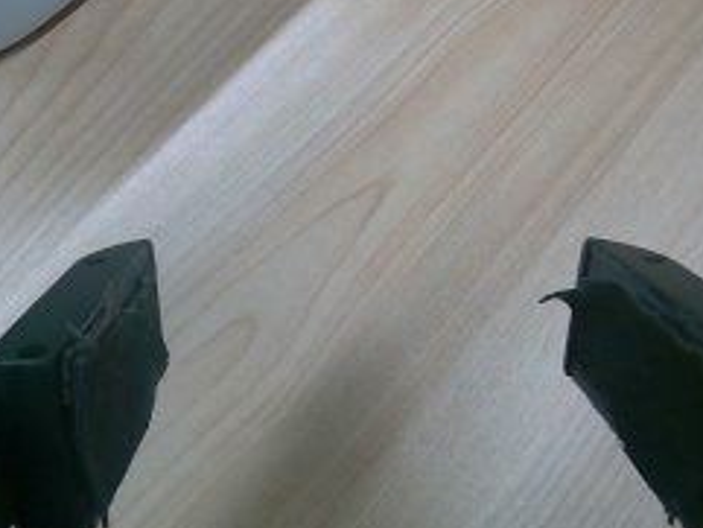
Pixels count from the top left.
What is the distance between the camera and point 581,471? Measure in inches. 5.8
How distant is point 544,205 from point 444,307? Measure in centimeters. 3.9
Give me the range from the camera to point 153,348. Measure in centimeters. 9.8
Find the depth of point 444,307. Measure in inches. 6.2
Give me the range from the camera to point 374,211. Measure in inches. 6.4
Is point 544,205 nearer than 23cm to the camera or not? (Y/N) Y
